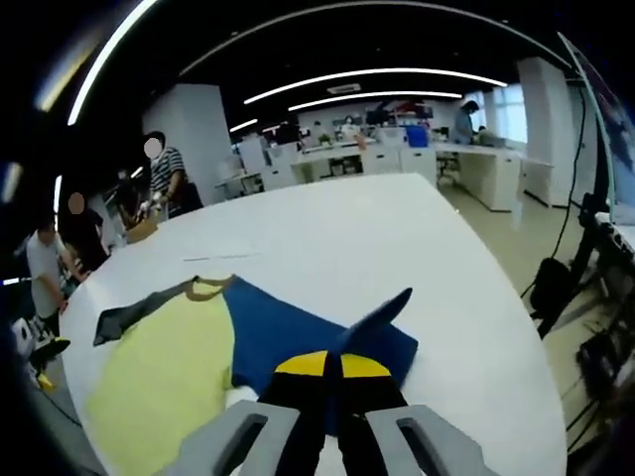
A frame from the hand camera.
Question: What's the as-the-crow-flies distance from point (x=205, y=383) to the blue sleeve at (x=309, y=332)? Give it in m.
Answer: 0.148 m

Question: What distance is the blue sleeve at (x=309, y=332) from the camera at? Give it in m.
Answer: 0.238 m

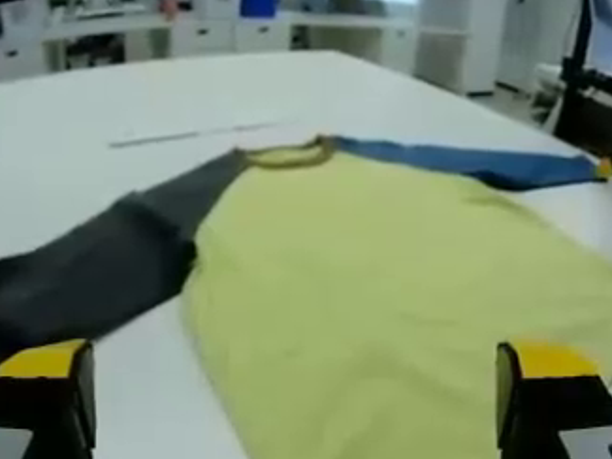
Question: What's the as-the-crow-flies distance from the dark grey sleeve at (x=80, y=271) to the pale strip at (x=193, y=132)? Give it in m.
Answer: 0.318 m

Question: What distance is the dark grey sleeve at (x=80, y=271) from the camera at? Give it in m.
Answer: 0.269 m

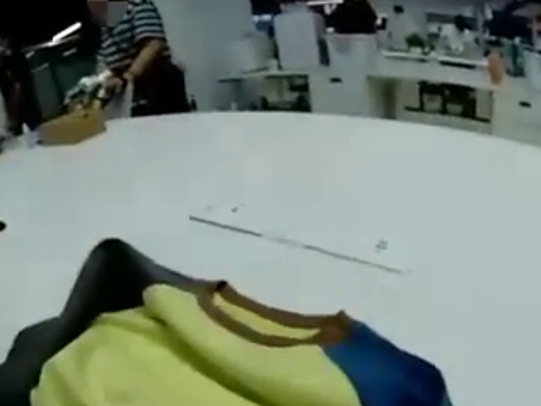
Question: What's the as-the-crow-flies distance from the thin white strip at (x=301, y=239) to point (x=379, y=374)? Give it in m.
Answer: 0.196 m

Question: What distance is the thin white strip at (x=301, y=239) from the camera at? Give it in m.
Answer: 0.394 m

